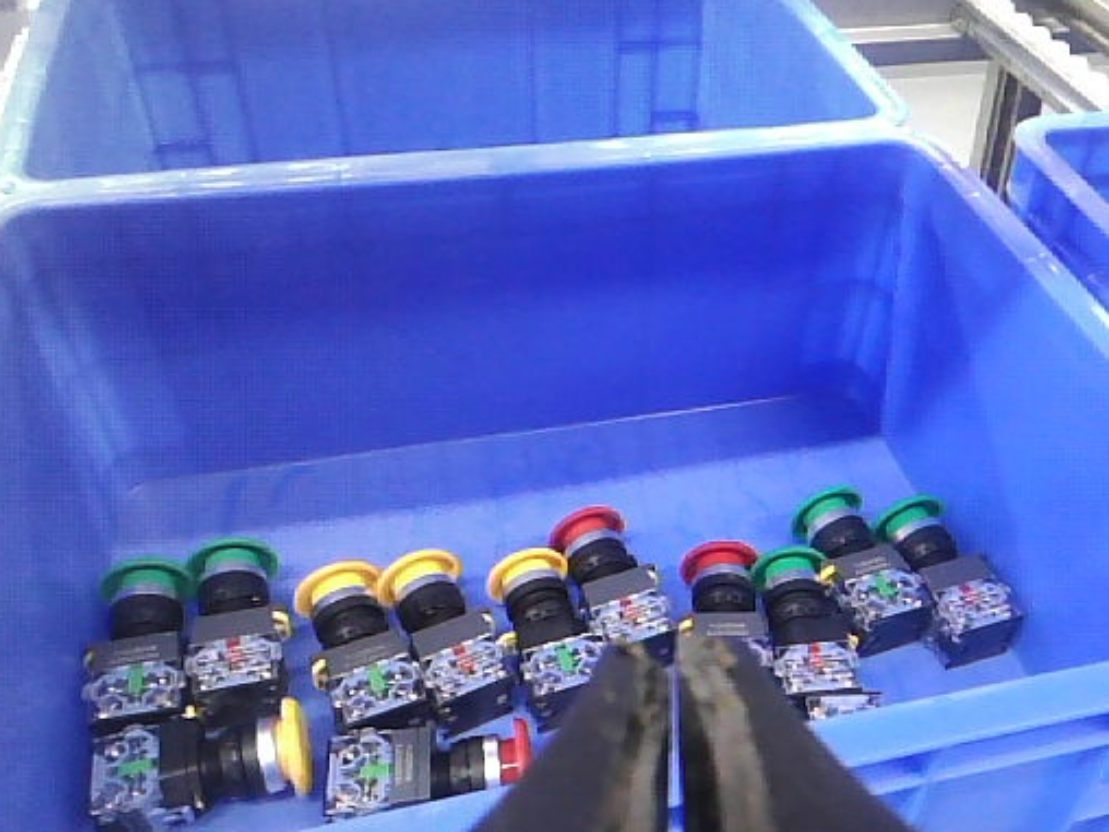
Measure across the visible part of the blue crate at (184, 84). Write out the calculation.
True span ≈ 42.7 cm
Edge pixels: (12, 90), (889, 90)
Span in pixels = 889 − 12 = 877 px
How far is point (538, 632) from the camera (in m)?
0.459
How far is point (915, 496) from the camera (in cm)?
52.4
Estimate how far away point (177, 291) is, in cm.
47.2
